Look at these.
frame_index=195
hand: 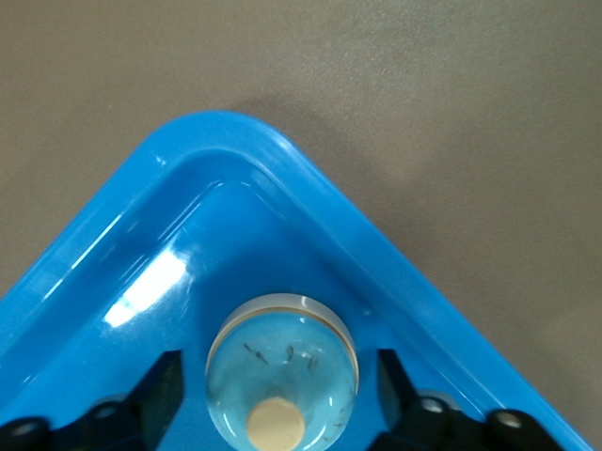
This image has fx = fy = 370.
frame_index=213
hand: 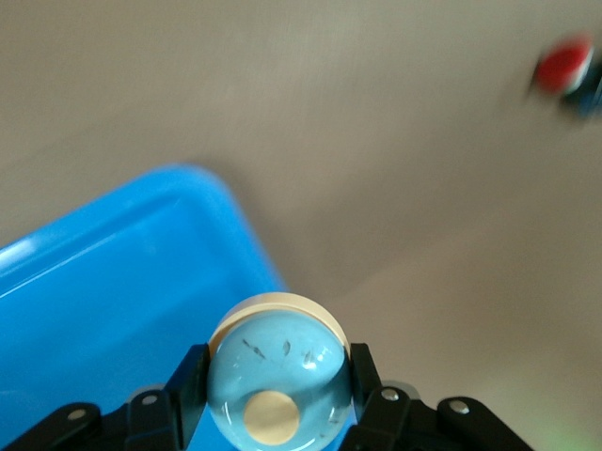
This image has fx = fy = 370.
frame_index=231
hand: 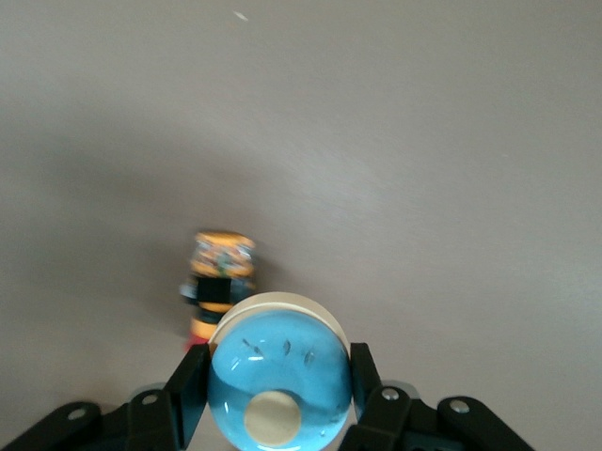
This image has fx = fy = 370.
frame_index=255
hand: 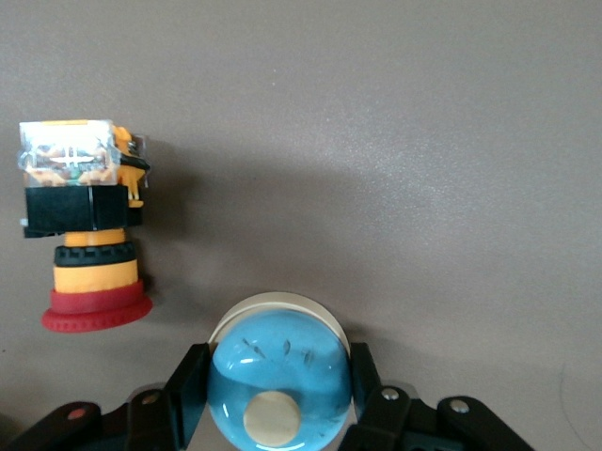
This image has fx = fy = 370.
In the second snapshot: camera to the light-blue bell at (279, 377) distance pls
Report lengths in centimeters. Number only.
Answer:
12.7
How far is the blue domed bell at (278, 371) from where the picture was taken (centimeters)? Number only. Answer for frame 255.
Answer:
12.7
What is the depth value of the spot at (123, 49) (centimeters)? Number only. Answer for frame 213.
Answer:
22.3
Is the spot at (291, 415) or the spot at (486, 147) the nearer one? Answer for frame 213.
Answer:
spot at (291, 415)
